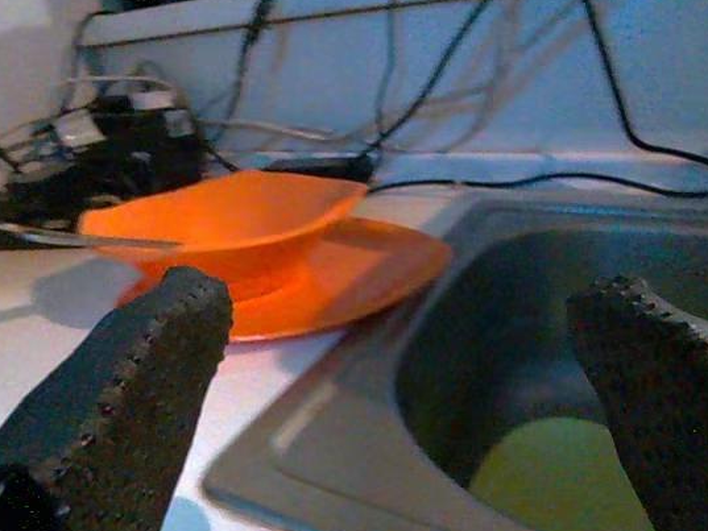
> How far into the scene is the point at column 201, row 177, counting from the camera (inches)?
29.3 in
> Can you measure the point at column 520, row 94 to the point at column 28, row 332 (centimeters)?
47.9 cm
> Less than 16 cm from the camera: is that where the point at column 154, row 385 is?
yes
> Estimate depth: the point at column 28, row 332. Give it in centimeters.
37.1 cm
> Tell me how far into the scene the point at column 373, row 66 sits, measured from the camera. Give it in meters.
0.583 m
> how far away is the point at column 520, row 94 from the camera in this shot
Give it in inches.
20.9 in
